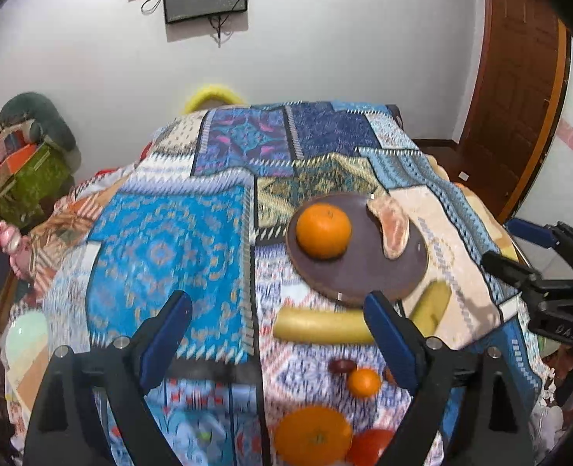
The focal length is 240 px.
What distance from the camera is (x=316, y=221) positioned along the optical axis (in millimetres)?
268

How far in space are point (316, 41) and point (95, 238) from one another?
1.344 metres

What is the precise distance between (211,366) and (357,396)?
0.462 feet

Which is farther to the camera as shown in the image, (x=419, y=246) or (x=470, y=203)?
(x=470, y=203)

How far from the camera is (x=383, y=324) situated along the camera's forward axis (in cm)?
8.8

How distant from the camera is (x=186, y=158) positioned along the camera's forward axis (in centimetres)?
41.7

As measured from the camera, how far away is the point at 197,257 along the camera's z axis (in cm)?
28.5

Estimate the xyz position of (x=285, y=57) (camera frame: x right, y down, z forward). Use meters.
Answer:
(0.003, -0.933, 1.029)

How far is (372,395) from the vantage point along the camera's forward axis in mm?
169

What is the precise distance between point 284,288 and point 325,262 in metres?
0.060

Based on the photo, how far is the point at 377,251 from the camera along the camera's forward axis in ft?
0.997

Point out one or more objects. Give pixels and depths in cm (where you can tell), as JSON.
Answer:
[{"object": "dark purple plate", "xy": [360, 272], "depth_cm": 28.0}, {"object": "dark date", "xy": [342, 365], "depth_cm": 19.8}, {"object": "peeled pomelo segment", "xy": [392, 226], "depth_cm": 30.6}, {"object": "red fruit", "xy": [369, 449]}, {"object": "patterned cloth", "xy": [169, 249], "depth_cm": 27.9}, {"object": "wooden door", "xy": [518, 93]}]

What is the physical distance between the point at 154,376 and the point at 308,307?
204 millimetres

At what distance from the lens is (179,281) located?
0.841 feet

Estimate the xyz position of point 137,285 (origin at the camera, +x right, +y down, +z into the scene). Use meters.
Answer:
(-0.177, 0.064, 0.240)

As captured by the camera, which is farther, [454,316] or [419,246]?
[419,246]

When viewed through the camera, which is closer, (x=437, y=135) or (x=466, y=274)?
(x=466, y=274)

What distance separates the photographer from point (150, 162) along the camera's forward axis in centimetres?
39.1
